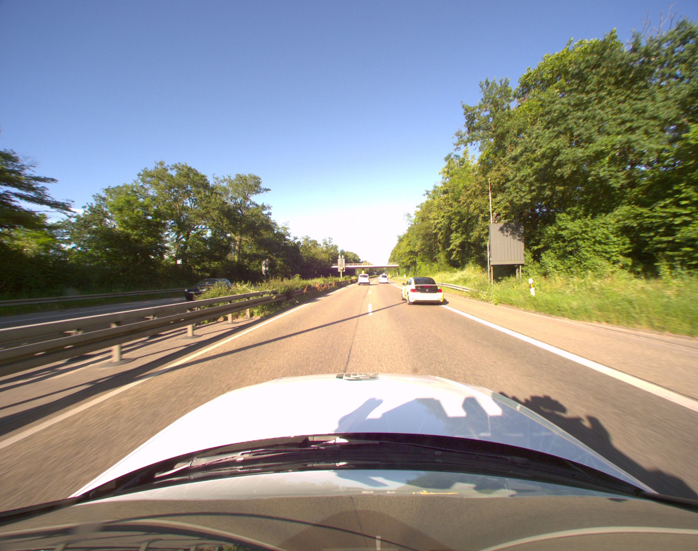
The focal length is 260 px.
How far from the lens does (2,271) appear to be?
16.0 meters

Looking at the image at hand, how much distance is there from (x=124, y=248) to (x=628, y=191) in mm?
34860

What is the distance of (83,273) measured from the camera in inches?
793

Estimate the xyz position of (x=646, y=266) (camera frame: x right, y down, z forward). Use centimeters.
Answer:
(1246, -31, 1111)

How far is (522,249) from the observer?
17.3 metres

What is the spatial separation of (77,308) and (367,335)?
62.8 feet

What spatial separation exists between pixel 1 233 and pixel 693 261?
35.1 meters

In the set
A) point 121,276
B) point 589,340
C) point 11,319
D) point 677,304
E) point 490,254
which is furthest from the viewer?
point 121,276

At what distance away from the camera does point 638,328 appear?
6977 millimetres

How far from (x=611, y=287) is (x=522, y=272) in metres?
6.62

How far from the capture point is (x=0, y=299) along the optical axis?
14.2 meters

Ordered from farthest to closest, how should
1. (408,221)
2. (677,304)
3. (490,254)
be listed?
1. (408,221)
2. (490,254)
3. (677,304)

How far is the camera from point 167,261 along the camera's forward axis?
31.4 meters

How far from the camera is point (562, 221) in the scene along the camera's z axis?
1349 cm

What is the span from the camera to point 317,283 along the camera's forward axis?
22.7 metres

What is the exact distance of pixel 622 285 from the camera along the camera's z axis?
10.0 m

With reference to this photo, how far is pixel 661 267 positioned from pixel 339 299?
14.6m

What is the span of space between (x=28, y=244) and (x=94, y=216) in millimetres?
4755

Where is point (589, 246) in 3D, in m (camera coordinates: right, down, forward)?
(10.90, -1.23, 12.08)

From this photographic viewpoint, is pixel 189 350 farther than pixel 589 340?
No

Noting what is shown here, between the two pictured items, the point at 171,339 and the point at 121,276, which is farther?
the point at 121,276

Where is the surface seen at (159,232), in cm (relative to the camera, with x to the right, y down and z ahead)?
(-1952, -414, 2620)

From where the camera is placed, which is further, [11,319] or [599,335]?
[11,319]
